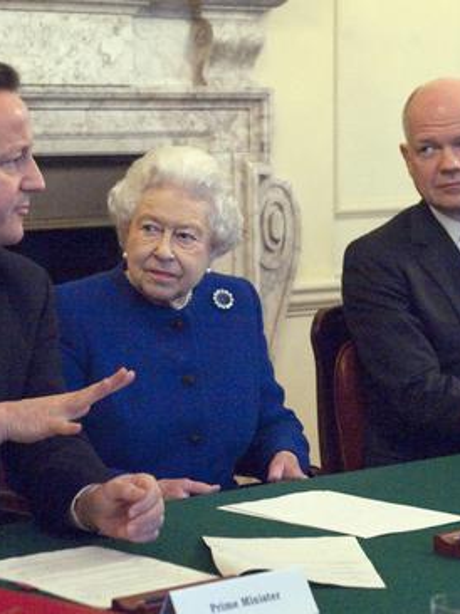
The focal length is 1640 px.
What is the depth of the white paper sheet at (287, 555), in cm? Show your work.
Endpoints: (213, 563), (372, 563)
Real span ≈ 22.8 cm
Span in the image = 372 - 213 = 159 px
Distance = focal length · real span / span in the image = 1640 · 22.8 / 159 = 235.2 cm
